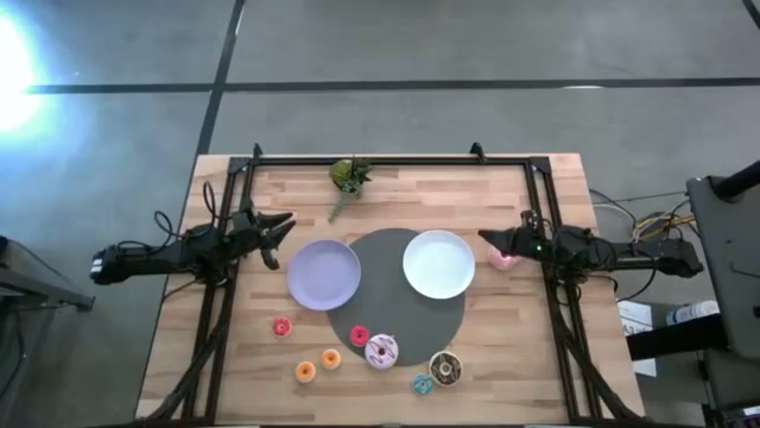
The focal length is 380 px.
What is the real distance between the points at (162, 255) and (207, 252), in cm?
14.6
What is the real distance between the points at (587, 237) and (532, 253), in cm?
12.1
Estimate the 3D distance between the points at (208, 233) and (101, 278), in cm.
33.0
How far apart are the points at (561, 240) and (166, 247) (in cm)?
87.2
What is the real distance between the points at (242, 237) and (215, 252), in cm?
6.4
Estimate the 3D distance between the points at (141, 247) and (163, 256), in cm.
5.7
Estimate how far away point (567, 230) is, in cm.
79.2
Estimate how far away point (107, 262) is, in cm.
84.9
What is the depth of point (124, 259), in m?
0.852
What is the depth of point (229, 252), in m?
0.857
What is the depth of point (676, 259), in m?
0.837
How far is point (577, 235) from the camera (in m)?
0.785
